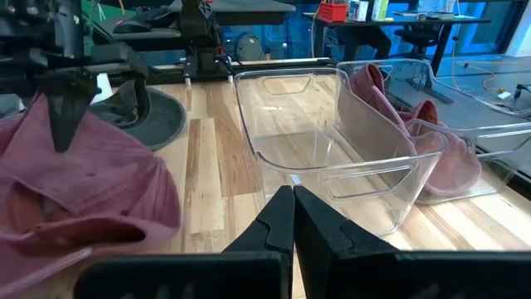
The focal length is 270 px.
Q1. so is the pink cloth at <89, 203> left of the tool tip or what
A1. yes

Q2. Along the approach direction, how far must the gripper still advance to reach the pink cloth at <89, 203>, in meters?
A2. The pink cloth at <89, 203>: 0.14 meters.

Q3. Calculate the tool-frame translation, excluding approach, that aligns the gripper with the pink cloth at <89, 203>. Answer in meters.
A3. You'd move 0.19 meters to the left and 0.09 meters down.

